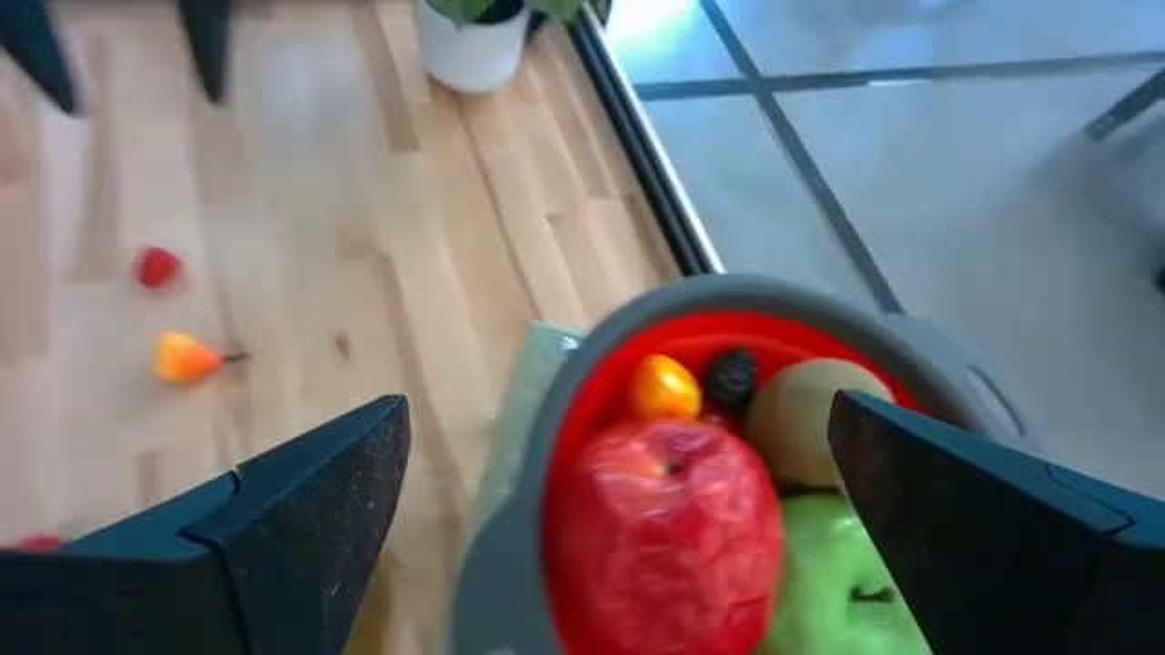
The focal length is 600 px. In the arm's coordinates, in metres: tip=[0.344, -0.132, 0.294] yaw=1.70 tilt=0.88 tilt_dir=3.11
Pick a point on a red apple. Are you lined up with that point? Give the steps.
Red apple: pixel (665, 510)
Where the gripper would land if it went straight down: (566, 513)
Error right in the picture ≈ 0.025 m
Error up in the picture ≈ -0.002 m
Picture right, in the arm's axes = (cos(yaw), sin(yaw)) = (cos(1.70), sin(1.70)) = (-0.129, 0.992)
Picture up, in the arm's axes = (-sin(yaw), cos(yaw)) = (-0.992, -0.129)
Move = error right * picture right + error up * picture up = 0.025 * (-0.129, 0.992) + (-0.002) * (-0.992, -0.129) = (-0.001, 0.025) m
Target = tip + move = (0.344, -0.132) + (-0.001, 0.025) = (0.343, -0.107) m
Length of the move = sqrt((-0.001)^2 + 0.025^2) = 0.025 m
Lined up (within 0.02 m)? 0.025 >= 0.02, so no
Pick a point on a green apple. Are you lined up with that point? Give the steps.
Green apple: pixel (841, 568)
Where the gripper would land if it went straight down: (566, 513)
Error right in the picture ≈ 0.099 m
Error up in the picture ≈ -0.012 m
Picture right, in the arm's axes = (cos(yaw), sin(yaw)) = (cos(1.70), sin(1.70)) = (-0.129, 0.992)
Picture up, in the arm's axes = (-sin(yaw), cos(yaw)) = (-0.992, -0.129)
Move = error right * picture right + error up * picture up = 0.099 * (-0.129, 0.992) + (-0.012) * (-0.992, -0.129) = (-0.001, 0.100) m
Target = tip + move = (0.344, -0.132) + (-0.001, 0.100) = (0.343, -0.032) m
Length of the move = sqrt((-0.001)^2 + 0.100^2) = 0.100 m
Lined up (within 0.02 m)? 0.100 >= 0.02, so no
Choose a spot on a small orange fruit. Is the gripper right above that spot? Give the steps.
Small orange fruit: pixel (668, 386)
Where the gripper would land if it went straight down: (566, 513)
Error right in the picture ≈ 0.041 m
Error up in the picture ≈ 0.052 m
Picture right, in the arm's axes = (cos(yaw), sin(yaw)) = (cos(1.70), sin(1.70)) = (-0.129, 0.992)
Picture up, in the arm's axes = (-sin(yaw), cos(yaw)) = (-0.992, -0.129)
Move = error right * picture right + error up * picture up = 0.041 * (-0.129, 0.992) + 0.052 * (-0.992, -0.129) = (-0.057, 0.034) m
Target = tip + move = (0.344, -0.132) + (-0.057, 0.034) = (0.287, -0.098) m
Length of the move = sqrt((-0.057)^2 + 0.034^2) = 0.066 m
Lined up (within 0.02 m)? 0.066 >= 0.02, so no
